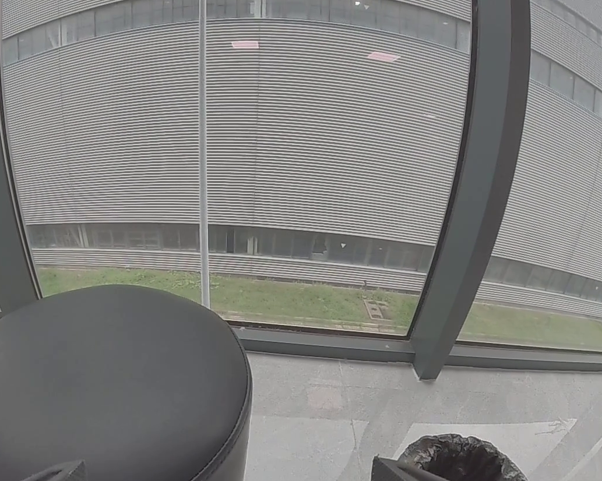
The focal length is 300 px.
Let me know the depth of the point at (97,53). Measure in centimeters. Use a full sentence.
The point at (97,53) has a depth from the camera of 64.3 cm.

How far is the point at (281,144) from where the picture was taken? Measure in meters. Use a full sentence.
In this image, the depth of the point at (281,144) is roughly 0.800 m.

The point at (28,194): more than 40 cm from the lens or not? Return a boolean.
true

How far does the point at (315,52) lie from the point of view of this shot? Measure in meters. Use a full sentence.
The range from the camera to the point at (315,52) is 0.729 m.

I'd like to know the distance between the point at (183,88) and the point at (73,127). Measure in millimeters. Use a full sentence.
The straight-line distance between the point at (183,88) and the point at (73,127) is 334 mm.

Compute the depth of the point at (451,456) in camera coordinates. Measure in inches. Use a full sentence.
The point at (451,456) sits 15.8 in from the camera.

